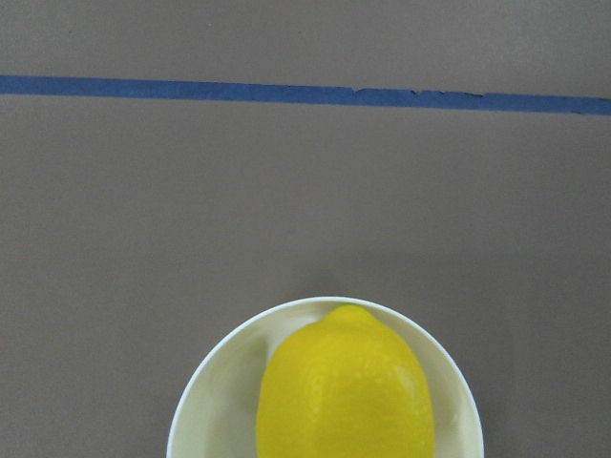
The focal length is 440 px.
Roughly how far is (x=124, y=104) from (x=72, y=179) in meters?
0.045

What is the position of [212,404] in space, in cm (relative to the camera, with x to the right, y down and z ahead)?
(-4.1, 7.5, 19.3)

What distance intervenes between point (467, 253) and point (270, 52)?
0.144 meters

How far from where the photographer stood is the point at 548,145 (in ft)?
0.761

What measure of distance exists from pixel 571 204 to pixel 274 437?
0.612 feet

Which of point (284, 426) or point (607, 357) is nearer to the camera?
point (284, 426)

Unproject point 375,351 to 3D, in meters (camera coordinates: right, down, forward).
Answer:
(0.025, 0.044, 0.161)

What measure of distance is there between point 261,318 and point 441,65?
0.161m

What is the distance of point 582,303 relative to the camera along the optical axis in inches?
8.85

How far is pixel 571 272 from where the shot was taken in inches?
8.90

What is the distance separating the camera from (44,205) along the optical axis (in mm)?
216

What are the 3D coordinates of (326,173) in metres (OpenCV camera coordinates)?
(0.011, -0.030, 0.225)

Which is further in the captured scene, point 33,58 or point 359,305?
point 33,58

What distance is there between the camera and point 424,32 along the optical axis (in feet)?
0.769

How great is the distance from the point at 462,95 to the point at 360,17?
0.068m

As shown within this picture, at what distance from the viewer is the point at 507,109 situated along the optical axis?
0.233 metres

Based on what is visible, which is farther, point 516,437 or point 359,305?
point 516,437

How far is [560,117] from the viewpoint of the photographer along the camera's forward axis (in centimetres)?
23.4

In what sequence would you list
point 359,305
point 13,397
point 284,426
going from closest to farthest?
point 284,426
point 359,305
point 13,397

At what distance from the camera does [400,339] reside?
6.97 inches

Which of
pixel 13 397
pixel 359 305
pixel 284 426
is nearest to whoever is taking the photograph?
pixel 284 426

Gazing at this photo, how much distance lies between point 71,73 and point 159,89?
4.5 cm

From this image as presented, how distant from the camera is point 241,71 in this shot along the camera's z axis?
22.7cm
